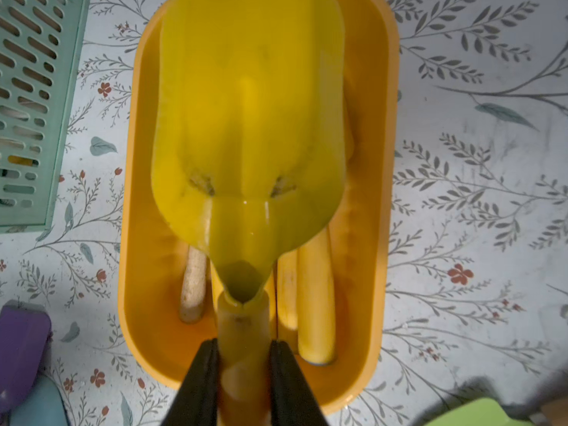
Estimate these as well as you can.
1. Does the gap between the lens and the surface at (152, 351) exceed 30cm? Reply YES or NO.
NO
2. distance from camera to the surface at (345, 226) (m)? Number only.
0.210
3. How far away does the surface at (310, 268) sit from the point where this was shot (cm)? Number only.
17.0
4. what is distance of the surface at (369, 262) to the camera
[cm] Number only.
16.1
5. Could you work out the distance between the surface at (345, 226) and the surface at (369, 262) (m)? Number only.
0.052
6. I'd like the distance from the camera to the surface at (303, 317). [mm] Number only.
172
